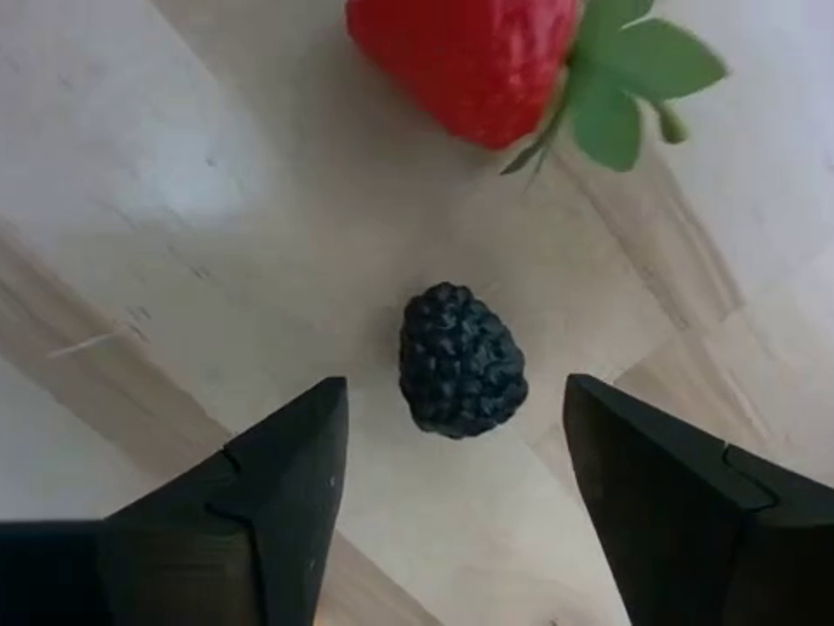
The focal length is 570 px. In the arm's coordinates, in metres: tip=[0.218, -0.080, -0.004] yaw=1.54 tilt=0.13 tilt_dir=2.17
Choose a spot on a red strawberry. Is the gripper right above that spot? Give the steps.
Red strawberry: at (471, 61)
Spot straight below the gripper: (470, 406)
Gap right in the image ≈ -0.006 m
Gap up in the image ≈ 0.059 m
Image right, in the arm's axes = (cos(yaw), sin(yaw)) = (cos(1.54), sin(1.54)) = (0.031, 1.000)
Image up, in the arm's axes = (-sin(yaw), cos(yaw)) = (-1.000, 0.031)
Move = gap right × image right + gap up × image up = -0.006 × (0.031, 1.000) + 0.059 × (-1.000, 0.031) = (-0.059, -0.004) m
New position = tip + move = (0.218, -0.080) + (-0.059, -0.004) = (0.159, -0.084) m
Length of the move = √((-0.059)² + (-0.004)²) = 0.059 m
Lined up (within 0.02 m)? 0.059 ≥ 0.02, so no
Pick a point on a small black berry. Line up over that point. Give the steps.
Small black berry: at (463, 364)
Spot straight below the gripper: (470, 406)
Gap right in the image ≈ -0.003 m
Gap up in the image ≈ 0.012 m
Image right, in the arm's axes = (cos(yaw), sin(yaw)) = (cos(1.54), sin(1.54)) = (0.031, 1.000)
Image up, in the arm's axes = (-sin(yaw), cos(yaw)) = (-1.000, 0.031)
Move = gap right × image right + gap up × image up = -0.003 × (0.031, 1.000) + 0.012 × (-1.000, 0.031) = (-0.012, -0.003) m
New position = tip + move = (0.218, -0.080) + (-0.012, -0.003) = (0.206, -0.083) m
Length of the move = √((-0.012)² + (-0.003)²) = 0.012 m
Lined up already (within 0.02 m)? 0.012 < 0.02, so yes
